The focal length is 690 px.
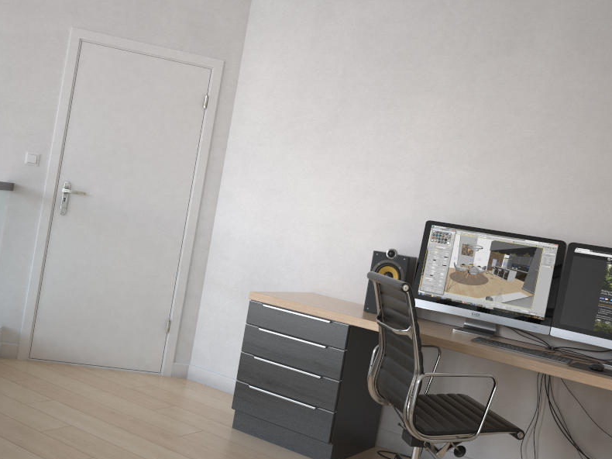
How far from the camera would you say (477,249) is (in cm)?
349

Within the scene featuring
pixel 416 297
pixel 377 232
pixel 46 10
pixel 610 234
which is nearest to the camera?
pixel 610 234

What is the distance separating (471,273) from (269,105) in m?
1.78

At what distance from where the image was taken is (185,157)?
180 inches

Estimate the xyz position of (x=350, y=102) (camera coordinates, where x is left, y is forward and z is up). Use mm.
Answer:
(-269, 4137, 762)

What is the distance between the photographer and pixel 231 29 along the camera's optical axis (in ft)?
15.1

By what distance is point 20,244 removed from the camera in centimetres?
438

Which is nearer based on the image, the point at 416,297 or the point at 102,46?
the point at 416,297

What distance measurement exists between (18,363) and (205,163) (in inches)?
67.6

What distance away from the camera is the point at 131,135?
14.7ft

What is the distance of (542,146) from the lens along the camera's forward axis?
138 inches

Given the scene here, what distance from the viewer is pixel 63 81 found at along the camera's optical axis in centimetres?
438

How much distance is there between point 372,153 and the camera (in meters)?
4.03

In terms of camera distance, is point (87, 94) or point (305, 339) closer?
point (305, 339)

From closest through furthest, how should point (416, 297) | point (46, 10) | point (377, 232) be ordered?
1. point (416, 297)
2. point (377, 232)
3. point (46, 10)

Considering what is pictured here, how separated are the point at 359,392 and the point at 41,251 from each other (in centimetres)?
225

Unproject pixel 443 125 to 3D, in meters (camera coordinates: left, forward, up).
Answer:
(-0.76, 3.80, 0.57)

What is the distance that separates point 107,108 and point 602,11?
2.96m

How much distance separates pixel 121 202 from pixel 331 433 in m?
2.10

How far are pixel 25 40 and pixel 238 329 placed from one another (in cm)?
225

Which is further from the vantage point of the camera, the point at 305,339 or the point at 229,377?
the point at 229,377

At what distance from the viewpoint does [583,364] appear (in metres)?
2.98

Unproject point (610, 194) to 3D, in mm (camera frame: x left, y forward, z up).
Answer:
(-1479, 3307, 171)
